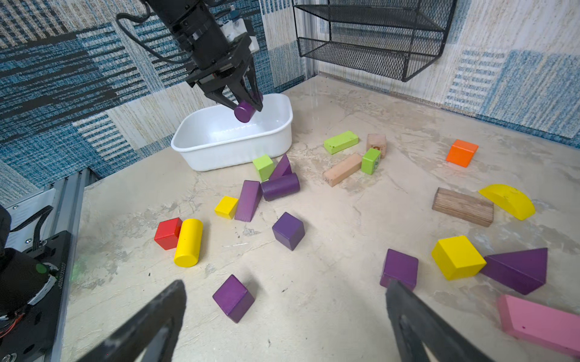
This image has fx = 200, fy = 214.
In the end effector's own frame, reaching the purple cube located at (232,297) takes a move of 59 mm left, 115 mm down and 80 mm forward.
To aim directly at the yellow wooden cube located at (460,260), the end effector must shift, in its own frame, down.
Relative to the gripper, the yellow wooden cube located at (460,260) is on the right.
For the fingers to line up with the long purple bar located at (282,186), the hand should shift 9 mm left.
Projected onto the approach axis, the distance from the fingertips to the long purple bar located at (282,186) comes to 226 mm.
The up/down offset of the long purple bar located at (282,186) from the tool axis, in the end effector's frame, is 68 mm down.
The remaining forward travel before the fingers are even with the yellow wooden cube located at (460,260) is 88 mm.
